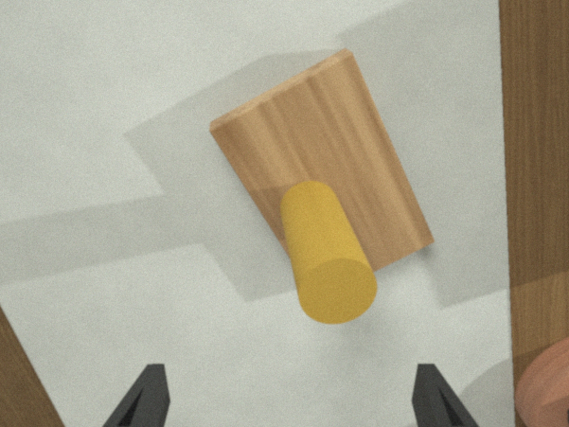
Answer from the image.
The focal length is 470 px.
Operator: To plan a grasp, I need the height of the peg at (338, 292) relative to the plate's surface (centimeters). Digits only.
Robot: 6.5
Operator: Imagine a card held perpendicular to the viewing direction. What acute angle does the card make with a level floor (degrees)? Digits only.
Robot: 28
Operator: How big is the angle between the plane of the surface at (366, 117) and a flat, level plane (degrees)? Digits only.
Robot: 0
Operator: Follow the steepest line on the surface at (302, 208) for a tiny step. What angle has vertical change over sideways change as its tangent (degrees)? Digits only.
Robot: 90
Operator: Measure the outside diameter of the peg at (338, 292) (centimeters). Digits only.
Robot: 2.7
